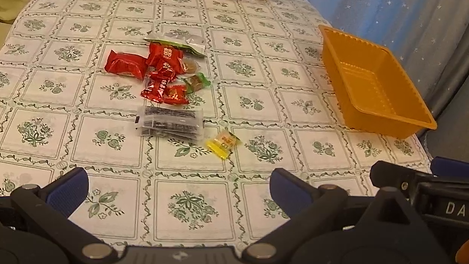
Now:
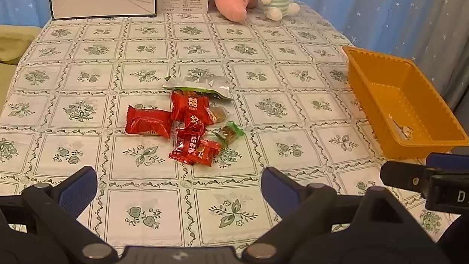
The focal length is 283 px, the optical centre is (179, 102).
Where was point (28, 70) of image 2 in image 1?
[27, 19]
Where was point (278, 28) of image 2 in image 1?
[263, 6]
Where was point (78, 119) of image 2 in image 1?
[66, 59]
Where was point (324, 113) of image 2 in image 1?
[292, 80]
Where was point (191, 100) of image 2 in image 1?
[166, 50]
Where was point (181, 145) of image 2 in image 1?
[152, 85]
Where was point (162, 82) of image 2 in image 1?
[144, 35]
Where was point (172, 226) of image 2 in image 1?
[133, 150]
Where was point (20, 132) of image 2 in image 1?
[13, 66]
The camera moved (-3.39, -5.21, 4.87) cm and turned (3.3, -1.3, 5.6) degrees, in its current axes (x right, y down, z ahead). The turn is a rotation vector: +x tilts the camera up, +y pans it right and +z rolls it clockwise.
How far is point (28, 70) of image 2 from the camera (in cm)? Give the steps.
In image 1: (27, 19)
Lens distortion: too large to triangulate
Depth by eye ~ 48.2 cm
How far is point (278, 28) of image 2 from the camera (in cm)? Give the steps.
In image 1: (263, 6)
Lens distortion: too large to triangulate
Depth by eye ~ 67.3 cm
